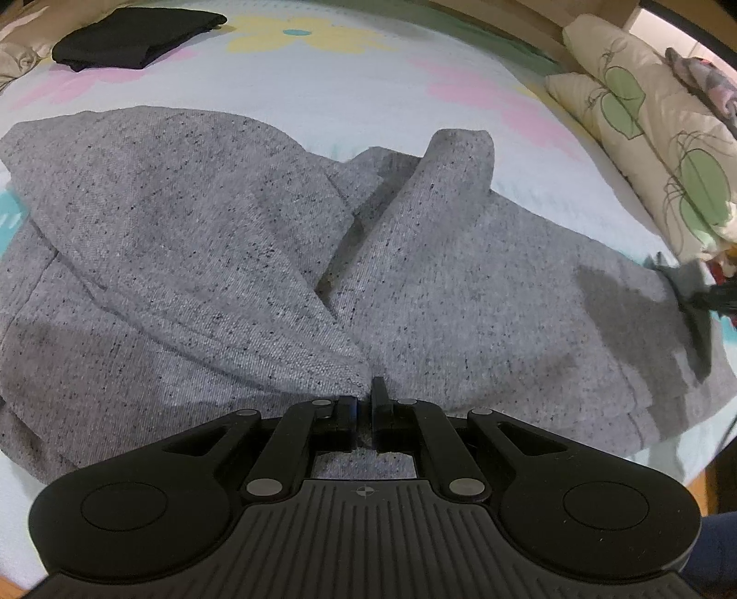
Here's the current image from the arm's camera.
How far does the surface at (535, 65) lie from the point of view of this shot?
30.8 inches
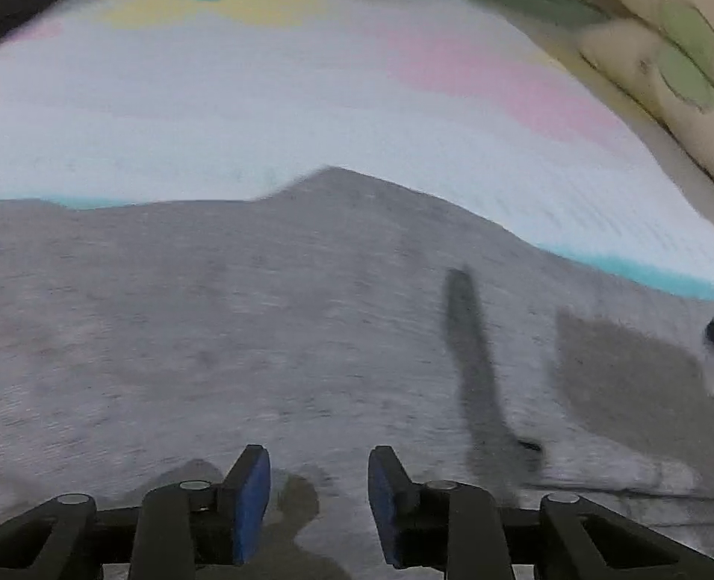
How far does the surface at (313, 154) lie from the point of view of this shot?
14.6 inches
